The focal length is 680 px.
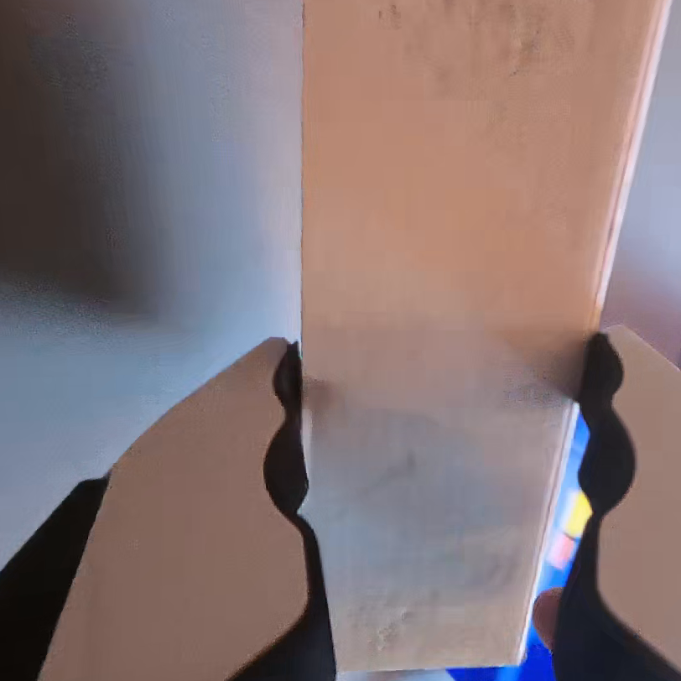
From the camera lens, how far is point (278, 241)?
10.27 inches

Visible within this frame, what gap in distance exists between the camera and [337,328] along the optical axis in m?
0.12

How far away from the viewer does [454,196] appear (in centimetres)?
10.7

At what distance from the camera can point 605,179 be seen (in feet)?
0.34

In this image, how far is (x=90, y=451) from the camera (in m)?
0.24

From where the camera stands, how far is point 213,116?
0.776 feet

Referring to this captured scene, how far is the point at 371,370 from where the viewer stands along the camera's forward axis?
119 millimetres
